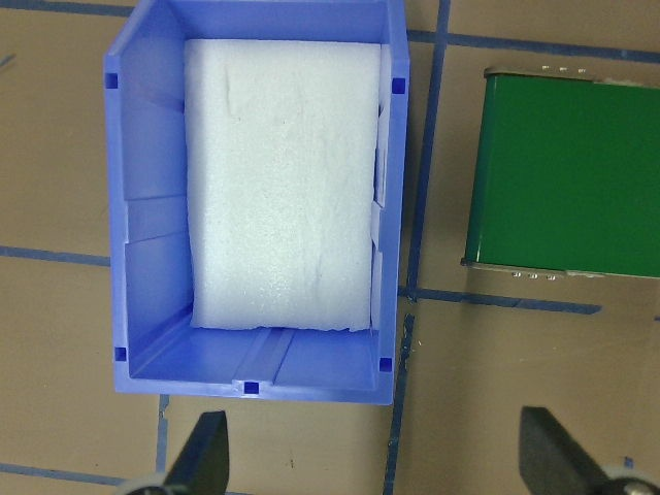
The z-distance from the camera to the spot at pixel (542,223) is fifteen inches.
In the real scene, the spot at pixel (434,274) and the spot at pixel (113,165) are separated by twelve inches, point to point.
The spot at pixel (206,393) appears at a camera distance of fourteen inches.
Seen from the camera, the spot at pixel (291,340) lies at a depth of seventeen inches.
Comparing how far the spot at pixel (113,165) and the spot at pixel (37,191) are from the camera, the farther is the spot at pixel (37,191).
